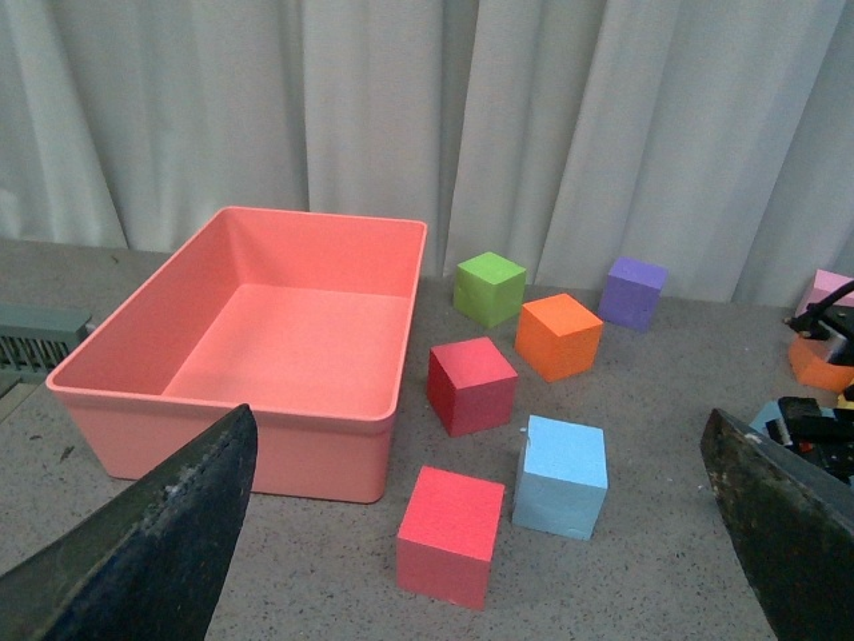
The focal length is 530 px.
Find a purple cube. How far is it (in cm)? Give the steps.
Location: (633, 287)
Edge pixels: (621, 325), (642, 262)
Size in the image = √((642 - 621)² + (325 - 262)²) = 66 px
Physical size ≈ 8.3 cm
Distance from the camera = focal length · physical size / size in the image = 530 · 8.3 / 66 = 66.7 cm
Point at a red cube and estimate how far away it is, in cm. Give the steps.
Location: (473, 379)
Edge pixels: (462, 341), (482, 429)
Size in the image = √((482 - 462)² + (429 - 341)²) = 90 px
Physical size ≈ 8.2 cm
Distance from the camera = focal length · physical size / size in the image = 530 · 8.2 / 90 = 48.3 cm
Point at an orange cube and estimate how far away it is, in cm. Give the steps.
Location: (558, 333)
Edge pixels: (525, 303), (588, 366)
Size in the image = √((588 - 525)² + (366 - 303)²) = 89 px
Physical size ≈ 9.7 cm
Distance from the camera = focal length · physical size / size in the image = 530 · 9.7 / 89 = 57.8 cm
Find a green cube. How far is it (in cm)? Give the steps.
Location: (490, 281)
Edge pixels: (484, 324), (494, 254)
Size in the image = √((494 - 484)² + (324 - 254)²) = 71 px
Physical size ≈ 9.0 cm
Distance from the camera = focal length · physical size / size in the image = 530 · 9.0 / 71 = 67.2 cm
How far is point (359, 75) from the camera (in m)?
0.615
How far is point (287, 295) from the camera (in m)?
0.672
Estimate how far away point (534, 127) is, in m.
0.639
